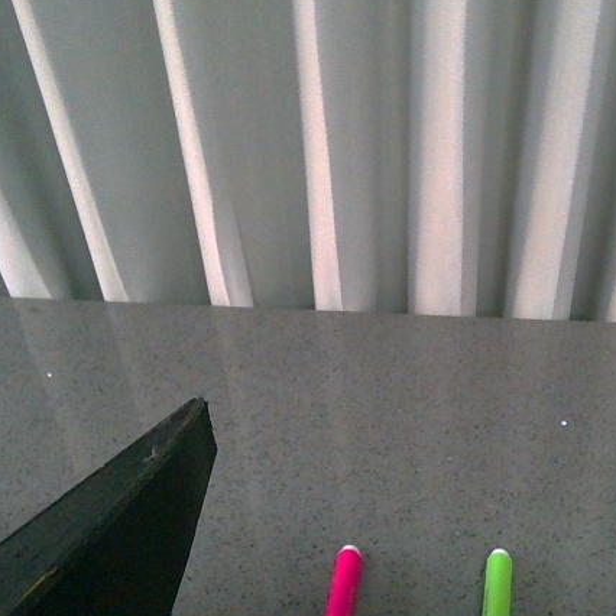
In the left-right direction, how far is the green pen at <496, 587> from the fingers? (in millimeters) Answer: 55 millimeters right.
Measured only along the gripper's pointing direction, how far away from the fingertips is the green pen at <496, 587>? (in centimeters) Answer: ~13.5 centimeters.
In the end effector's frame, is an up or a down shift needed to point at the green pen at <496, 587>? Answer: Down.
